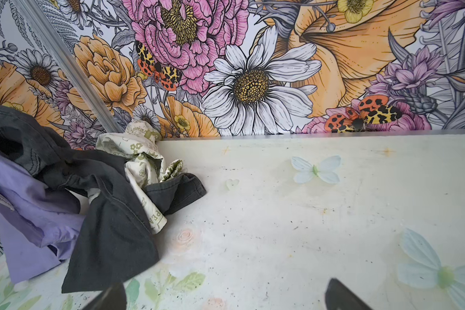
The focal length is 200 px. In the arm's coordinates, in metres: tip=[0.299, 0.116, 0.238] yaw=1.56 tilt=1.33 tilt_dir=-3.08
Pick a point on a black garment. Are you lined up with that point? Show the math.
Black garment: at (115, 250)
Spot straight below the gripper: below the picture
Gap right in the picture ≈ -0.263 m
Gap up in the picture ≈ 0.161 m
Picture right, in the arm's axes = (cos(yaw), sin(yaw)) = (cos(1.56), sin(1.56)) = (0.011, 1.000)
Picture up, in the arm's axes = (-sin(yaw), cos(yaw)) = (-1.000, 0.011)
Move = gap right × picture right + gap up × picture up = -0.263 × (0.011, 1.000) + 0.161 × (-1.000, 0.011) = (-0.164, -0.261) m
Goal = tip + move = (0.299, 0.116) + (-0.164, -0.261) = (0.135, -0.145) m
Length of the move = √((-0.164)² + (-0.261)²) = 0.308 m
Lined up (within 0.02 m)? 0.308 ≥ 0.02, so no
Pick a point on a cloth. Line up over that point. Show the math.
Cloth: at (39, 220)
Spot straight below the gripper: below the picture
Gap right in the picture ≈ -0.377 m
Gap up in the picture ≈ 0.192 m
Picture right, in the arm's axes = (cos(yaw), sin(yaw)) = (cos(1.56), sin(1.56)) = (0.011, 1.000)
Picture up, in the arm's axes = (-sin(yaw), cos(yaw)) = (-1.000, 0.011)
Move = gap right × picture right + gap up × picture up = -0.377 × (0.011, 1.000) + 0.192 × (-1.000, 0.011) = (-0.196, -0.375) m
Goal = tip + move = (0.299, 0.116) + (-0.196, -0.375) = (0.103, -0.259) m
Length of the move = √((-0.196)² + (-0.375)²) = 0.423 m
Lined up already (within 0.02 m)? 0.423 ≥ 0.02, so no
